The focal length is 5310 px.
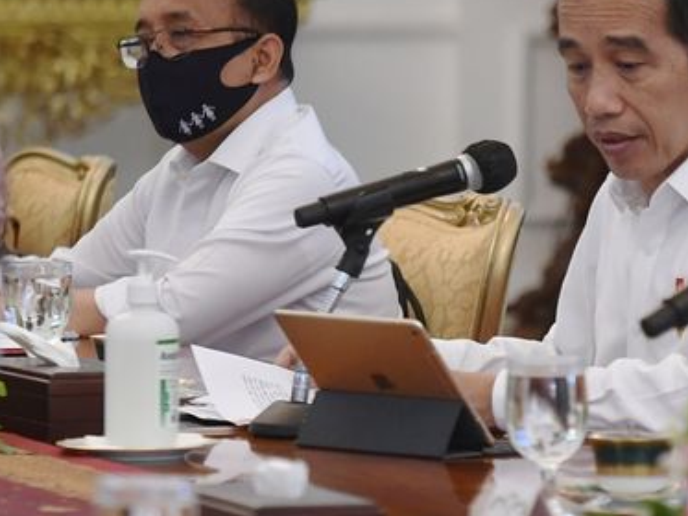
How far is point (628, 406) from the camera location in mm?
6304

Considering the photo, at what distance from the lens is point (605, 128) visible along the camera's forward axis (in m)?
6.87

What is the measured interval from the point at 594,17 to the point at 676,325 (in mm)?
2312

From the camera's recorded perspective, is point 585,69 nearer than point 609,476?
No

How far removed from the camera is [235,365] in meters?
6.87

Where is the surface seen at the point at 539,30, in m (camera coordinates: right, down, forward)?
(0.56, -0.66, 15.32)

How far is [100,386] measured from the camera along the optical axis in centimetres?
648

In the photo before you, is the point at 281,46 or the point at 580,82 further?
the point at 281,46

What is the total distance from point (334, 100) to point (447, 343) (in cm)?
844

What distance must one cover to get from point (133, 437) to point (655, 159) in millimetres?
1108

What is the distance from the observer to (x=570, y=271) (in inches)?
286

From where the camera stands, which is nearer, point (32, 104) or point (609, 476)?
point (609, 476)

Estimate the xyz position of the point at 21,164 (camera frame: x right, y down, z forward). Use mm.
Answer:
(-687, -198, 11299)

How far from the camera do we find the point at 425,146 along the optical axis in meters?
15.5

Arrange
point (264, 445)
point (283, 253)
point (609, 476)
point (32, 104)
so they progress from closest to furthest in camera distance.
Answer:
point (609, 476)
point (264, 445)
point (283, 253)
point (32, 104)

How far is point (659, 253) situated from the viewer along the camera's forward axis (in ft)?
22.8

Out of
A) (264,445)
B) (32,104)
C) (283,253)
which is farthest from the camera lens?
(32,104)

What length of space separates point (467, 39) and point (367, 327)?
30.9 feet

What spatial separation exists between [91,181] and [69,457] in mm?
4597

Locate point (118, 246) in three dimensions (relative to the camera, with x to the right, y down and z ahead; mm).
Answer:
(-399, -21, 9419)

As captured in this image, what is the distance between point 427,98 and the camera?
15440 millimetres

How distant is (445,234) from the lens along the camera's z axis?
8.56 meters

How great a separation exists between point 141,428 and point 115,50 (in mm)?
7779
